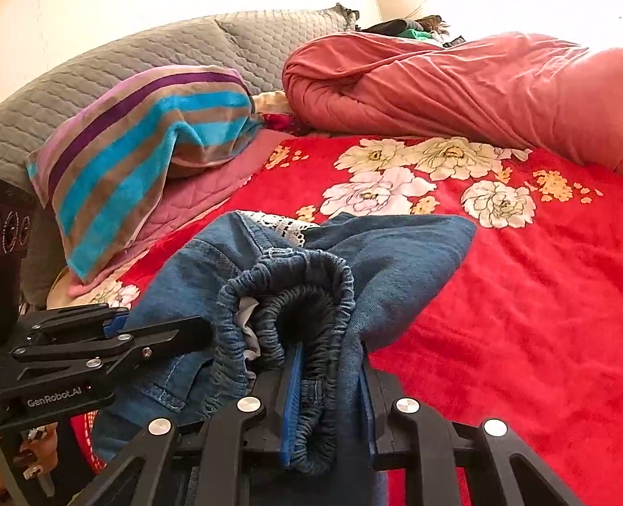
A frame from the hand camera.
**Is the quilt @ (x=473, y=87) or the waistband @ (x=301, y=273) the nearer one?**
waistband

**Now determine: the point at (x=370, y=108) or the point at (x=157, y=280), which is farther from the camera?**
point at (x=370, y=108)

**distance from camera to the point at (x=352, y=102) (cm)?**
64.9

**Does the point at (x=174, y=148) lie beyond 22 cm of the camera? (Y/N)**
Y

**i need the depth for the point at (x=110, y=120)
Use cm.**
46.6

